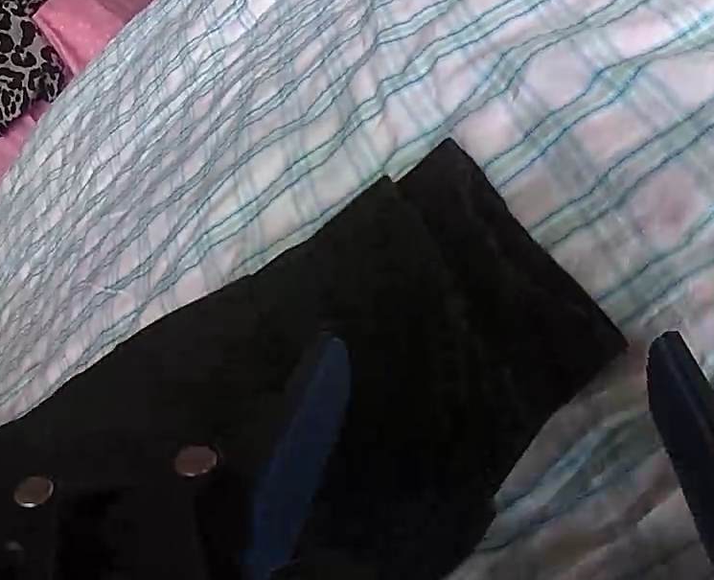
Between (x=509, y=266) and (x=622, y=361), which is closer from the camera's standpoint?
(x=622, y=361)

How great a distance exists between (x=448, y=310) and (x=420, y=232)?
0.031 metres

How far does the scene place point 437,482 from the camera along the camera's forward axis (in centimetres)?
14.9

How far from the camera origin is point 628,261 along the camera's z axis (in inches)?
5.59

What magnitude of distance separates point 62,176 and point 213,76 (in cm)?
24.3

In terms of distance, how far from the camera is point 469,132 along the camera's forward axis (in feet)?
0.668

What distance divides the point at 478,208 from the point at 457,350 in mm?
48

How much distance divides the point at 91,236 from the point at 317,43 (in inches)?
9.62

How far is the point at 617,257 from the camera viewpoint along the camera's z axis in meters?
0.145

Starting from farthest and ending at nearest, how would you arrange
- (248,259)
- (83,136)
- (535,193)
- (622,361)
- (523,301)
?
(83,136) → (248,259) → (535,193) → (523,301) → (622,361)

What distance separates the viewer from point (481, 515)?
0.142m

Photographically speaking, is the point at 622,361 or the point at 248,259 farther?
the point at 248,259

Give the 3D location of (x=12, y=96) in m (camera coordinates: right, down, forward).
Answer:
(-0.658, -0.313, 0.916)

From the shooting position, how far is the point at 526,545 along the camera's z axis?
0.130m

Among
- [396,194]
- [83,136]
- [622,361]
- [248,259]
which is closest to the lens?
[622,361]

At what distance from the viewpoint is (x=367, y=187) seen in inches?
9.06

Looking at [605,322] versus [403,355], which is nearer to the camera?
[605,322]

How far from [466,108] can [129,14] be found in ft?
3.386

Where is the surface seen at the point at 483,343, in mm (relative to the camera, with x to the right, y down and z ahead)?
(33, 15, 155)

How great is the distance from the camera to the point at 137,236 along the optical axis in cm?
36.4

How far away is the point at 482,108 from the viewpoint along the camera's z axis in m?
0.203

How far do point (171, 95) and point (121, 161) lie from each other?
68 mm

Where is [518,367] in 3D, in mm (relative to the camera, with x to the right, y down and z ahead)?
(41, 21, 147)
